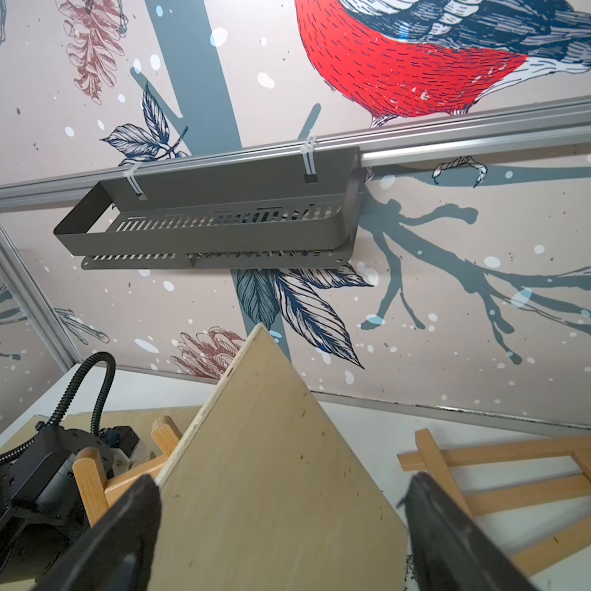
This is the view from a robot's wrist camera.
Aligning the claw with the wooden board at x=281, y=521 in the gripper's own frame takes 0.003 metres to the left and 0.164 metres down.
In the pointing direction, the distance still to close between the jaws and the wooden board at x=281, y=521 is 0.093 metres.
